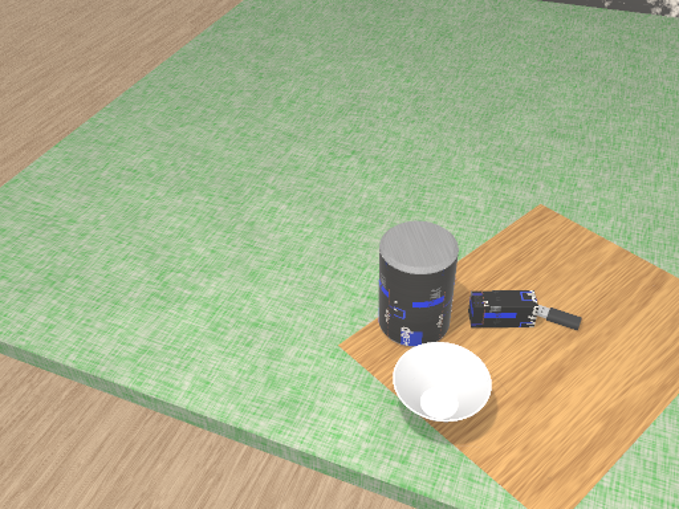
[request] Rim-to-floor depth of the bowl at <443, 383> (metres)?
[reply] about 0.04 m
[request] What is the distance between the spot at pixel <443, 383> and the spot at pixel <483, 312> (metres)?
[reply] about 0.09 m
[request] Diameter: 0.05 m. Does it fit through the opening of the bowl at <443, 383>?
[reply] yes
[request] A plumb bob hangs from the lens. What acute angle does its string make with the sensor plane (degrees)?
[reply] about 42 degrees
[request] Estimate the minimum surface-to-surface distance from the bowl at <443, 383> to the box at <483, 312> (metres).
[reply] about 0.06 m
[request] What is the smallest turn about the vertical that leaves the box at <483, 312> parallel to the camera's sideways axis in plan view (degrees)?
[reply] about 1 degree
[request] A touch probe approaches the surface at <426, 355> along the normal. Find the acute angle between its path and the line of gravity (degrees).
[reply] about 56 degrees
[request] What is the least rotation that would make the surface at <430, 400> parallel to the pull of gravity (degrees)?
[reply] about 90 degrees
